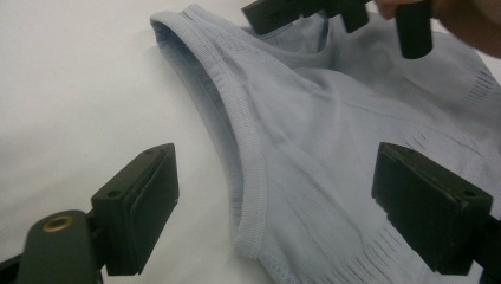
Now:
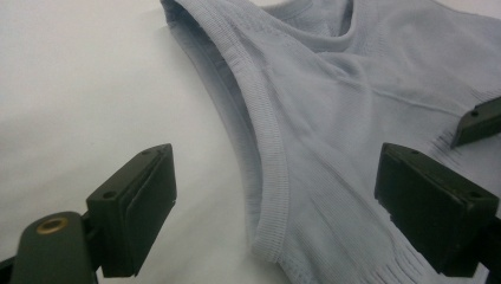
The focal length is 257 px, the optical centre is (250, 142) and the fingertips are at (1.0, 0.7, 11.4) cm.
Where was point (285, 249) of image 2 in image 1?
[264, 245]
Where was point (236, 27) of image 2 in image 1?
[220, 47]
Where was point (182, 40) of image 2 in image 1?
[171, 59]
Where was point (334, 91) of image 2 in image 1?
[309, 103]
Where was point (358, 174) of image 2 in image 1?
[329, 177]
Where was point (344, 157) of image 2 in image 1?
[316, 162]
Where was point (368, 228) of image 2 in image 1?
[338, 225]
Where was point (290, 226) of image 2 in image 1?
[268, 225]
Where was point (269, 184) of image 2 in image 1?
[250, 187]
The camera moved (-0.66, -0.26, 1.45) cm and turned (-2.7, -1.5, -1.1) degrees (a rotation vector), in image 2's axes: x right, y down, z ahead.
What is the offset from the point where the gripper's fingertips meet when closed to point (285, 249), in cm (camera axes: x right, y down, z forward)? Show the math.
In image 1: (264, 245)
Lens distortion: small
With the camera's turn undone = (264, 245) rotated by (2.7, 1.5, 1.1) degrees = (269, 232)
Parallax in y = 232 - 249 = -17 px
Pixels from centre = 232 - 142 = 90 px
Depth = (focal length · move down - pixels from centre · move ahead) / parallax = (257 · (-0.26) - 90 · 1.45) / (-17) = (-66.82 - 130.5) / (-17) = -197.32 / (-17) = 11.6 cm
Right of the camera = (x - centre x) · depth / focal length = (285 - 250) · 11.6 / 257 = 1.6 cm
Down from the camera = (y - centre y) · depth / focal length = (249 - 142) · 11.6 / 257 = 4.8 cm
Offset = (right, down, depth) - fingertips = (1.6, 4.8, 11.6) - (1.0, 0.7, 11.4) = (0.6, 4.1, 0.2) cm
Between the fingers? no
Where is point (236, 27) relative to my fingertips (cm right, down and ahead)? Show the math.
In image 1: (220, 47)
Lens distortion: small
With the camera's turn undone = (220, 47) rotated by (2.7, 1.5, 1.1) degrees = (228, 33)
Parallax in x = 228 - 236 = -8 px, too small to triangulate
Estimated depth ≈ 16.3 cm
Right of the camera = (x - centre x) · depth / focal length = (236 - 250) · 16.3 / 257 = -0.9 cm
Down from the camera = (y - centre y) · depth / focal length = (27 - 142) · 16.3 / 257 = -7.3 cm
Offset = (right, down, depth) - fingertips = (-0.9, -7.3, 16.3) - (1.0, 0.7, 11.4) = (-1.9, -8.0, 4.9) cm
Between the fingers? no
